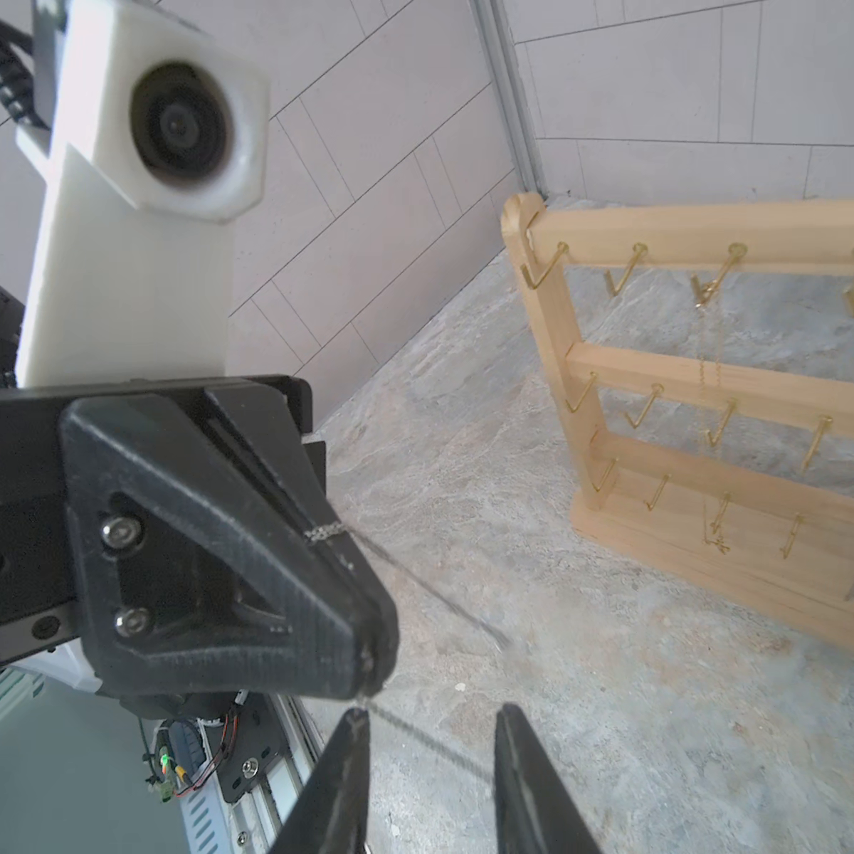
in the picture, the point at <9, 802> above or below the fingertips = below
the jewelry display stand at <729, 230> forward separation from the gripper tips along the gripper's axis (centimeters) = 15
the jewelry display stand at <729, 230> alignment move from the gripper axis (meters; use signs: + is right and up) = 0.12, 0.08
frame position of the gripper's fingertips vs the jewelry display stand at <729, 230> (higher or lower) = lower
